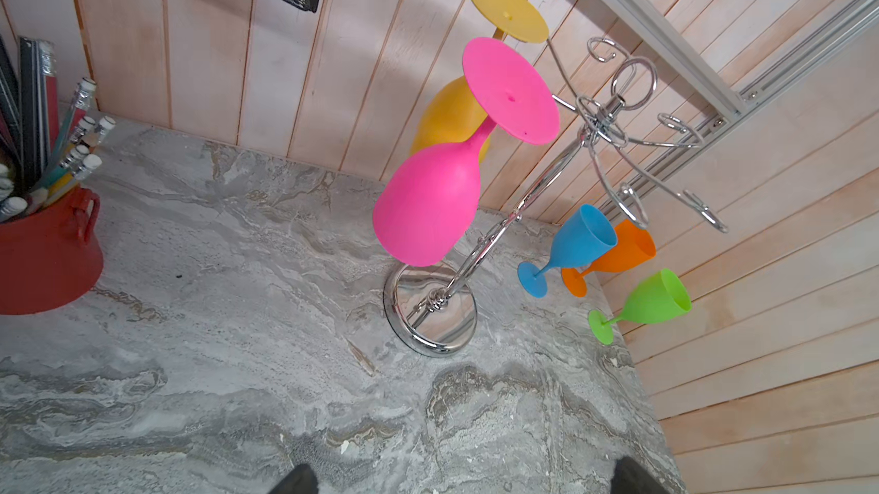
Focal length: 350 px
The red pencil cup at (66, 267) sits 0.37 m from the gripper's fingertips.
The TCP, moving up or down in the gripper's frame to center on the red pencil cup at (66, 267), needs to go 0.03 m down.
